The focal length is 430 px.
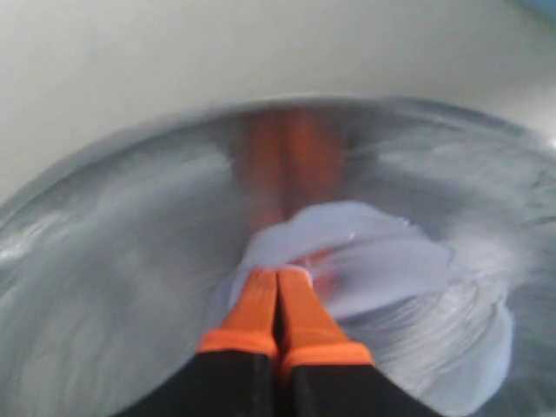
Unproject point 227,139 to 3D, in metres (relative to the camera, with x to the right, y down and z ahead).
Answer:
(-0.013, -0.013, 0.112)

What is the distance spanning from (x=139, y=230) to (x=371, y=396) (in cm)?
7.7

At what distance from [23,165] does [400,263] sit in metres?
0.110

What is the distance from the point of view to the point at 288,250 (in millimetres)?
120

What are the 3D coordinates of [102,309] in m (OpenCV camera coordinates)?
(-0.050, 0.035, 0.124)

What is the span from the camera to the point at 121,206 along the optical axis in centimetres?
11.6

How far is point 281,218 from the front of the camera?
0.390ft

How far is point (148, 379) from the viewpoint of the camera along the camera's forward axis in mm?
129

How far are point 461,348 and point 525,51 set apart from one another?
8.2cm

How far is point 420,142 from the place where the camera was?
11.2cm

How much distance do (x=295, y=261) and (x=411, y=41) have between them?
0.217ft

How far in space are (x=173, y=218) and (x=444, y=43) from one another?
85 mm

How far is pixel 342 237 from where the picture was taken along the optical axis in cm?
11.9

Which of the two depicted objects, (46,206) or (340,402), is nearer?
(340,402)

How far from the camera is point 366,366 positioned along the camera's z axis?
0.074 metres

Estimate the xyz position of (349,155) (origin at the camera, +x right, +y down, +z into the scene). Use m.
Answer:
(0.020, -0.009, 0.114)

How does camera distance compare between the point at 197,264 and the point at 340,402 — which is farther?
the point at 197,264

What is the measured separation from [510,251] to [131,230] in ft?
0.338

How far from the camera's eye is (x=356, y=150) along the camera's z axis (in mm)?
113

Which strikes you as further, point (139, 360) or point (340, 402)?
point (139, 360)

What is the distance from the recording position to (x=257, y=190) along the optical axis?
0.383 ft
